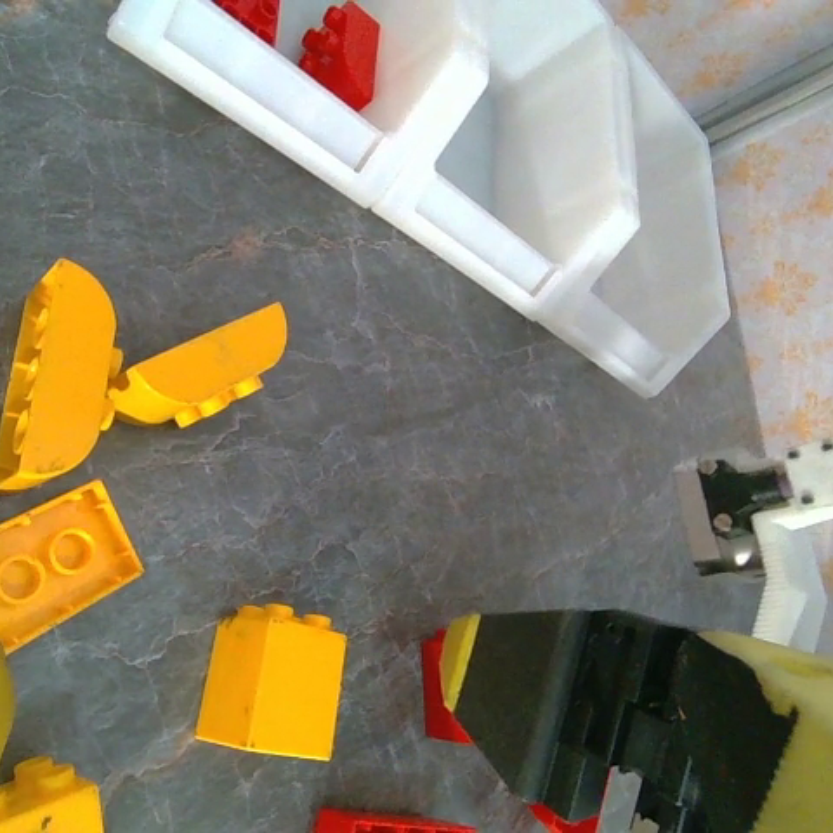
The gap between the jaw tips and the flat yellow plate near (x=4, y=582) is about 12.7 cm.
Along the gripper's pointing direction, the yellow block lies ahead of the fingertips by 8.0 cm.
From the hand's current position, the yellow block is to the left.
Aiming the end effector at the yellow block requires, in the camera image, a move down.
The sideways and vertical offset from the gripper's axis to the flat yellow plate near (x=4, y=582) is 9.1 cm left and 4.8 cm down.
